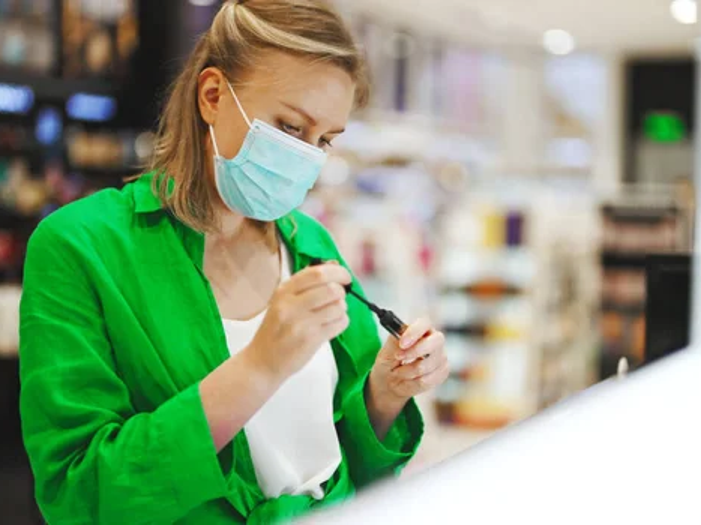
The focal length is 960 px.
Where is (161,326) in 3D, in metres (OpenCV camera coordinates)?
(-0.20, 0.07, 1.05)

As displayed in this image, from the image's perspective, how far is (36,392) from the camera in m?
1.00

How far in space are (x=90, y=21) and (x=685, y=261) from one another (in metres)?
5.23

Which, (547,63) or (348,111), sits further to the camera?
(547,63)

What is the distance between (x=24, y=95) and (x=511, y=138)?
7.71 m

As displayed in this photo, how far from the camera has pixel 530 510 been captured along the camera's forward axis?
1106 millimetres

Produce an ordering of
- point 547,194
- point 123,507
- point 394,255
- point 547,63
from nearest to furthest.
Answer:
point 123,507 → point 394,255 → point 547,194 → point 547,63

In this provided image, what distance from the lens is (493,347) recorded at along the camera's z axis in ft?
20.7

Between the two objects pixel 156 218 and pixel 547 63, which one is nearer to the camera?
pixel 156 218

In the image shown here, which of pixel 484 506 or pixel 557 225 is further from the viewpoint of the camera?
pixel 557 225

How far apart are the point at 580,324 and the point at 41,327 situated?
6.72 meters

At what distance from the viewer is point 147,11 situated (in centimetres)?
617

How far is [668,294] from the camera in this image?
7.06 feet

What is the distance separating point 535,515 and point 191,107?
61 cm

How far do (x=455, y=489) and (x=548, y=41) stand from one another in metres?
11.2

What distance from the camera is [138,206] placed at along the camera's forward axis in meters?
1.07

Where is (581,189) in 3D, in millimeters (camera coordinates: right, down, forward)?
(3077, -969, 12681)

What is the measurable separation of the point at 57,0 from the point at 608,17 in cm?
611

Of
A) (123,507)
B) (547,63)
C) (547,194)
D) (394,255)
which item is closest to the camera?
(123,507)

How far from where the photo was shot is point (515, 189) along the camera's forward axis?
7.55 metres

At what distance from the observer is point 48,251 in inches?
39.9

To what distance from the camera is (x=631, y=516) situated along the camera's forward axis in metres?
1.30

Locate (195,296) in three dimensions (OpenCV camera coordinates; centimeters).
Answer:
(-17, 4, 107)
